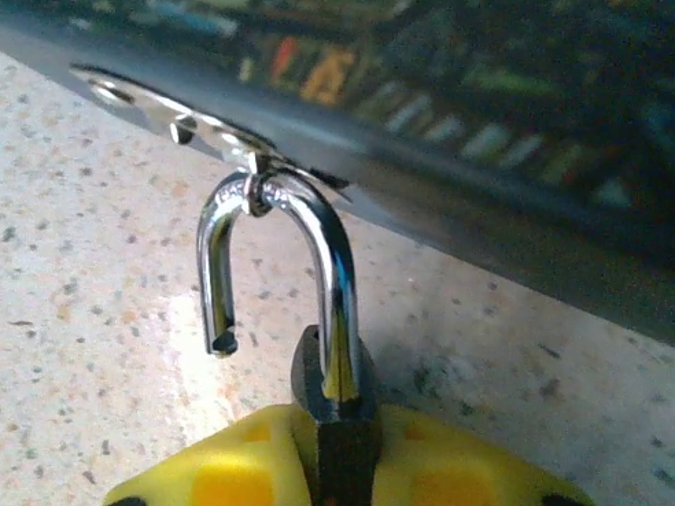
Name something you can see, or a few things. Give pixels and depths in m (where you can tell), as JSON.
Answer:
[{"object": "padlock", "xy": [329, 377], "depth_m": 0.075}, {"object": "patterned box", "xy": [511, 110], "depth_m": 0.045}, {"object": "metal hasp", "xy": [168, 117]}]

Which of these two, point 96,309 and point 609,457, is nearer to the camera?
point 609,457

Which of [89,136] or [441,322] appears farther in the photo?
[89,136]

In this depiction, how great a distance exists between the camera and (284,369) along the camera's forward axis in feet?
0.363

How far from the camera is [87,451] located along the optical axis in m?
0.123

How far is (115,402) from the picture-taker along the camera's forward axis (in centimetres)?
12.3

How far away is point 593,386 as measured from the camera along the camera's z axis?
0.092 metres

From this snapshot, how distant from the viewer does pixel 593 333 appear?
0.094 m

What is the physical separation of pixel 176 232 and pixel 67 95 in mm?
55

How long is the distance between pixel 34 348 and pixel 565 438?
122 mm

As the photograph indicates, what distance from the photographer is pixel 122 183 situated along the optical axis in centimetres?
13.2

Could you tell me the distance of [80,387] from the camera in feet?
0.416

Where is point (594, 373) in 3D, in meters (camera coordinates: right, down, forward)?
(0.044, 0.021, 0.093)

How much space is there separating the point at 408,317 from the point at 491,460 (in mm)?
37

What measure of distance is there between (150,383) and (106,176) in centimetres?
5.3

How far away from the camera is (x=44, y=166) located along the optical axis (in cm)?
14.2

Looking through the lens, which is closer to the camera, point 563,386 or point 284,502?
point 284,502

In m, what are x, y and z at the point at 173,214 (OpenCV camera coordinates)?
(-0.039, -0.009, 0.126)
